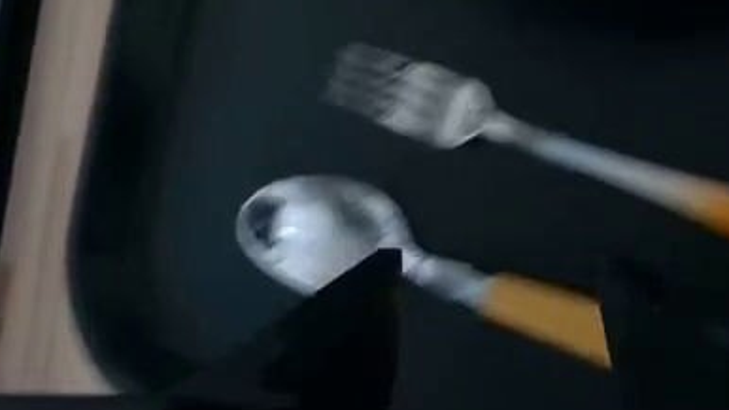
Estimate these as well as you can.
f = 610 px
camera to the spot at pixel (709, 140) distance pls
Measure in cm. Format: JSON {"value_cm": 15.5}
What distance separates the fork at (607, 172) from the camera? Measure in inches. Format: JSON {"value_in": 6.7}
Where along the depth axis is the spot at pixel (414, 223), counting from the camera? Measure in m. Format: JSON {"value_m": 0.210}
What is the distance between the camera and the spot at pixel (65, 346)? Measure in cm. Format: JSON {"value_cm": 32.2}
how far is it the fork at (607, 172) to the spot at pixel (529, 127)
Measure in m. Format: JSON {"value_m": 0.029}
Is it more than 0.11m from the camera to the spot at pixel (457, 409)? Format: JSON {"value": true}
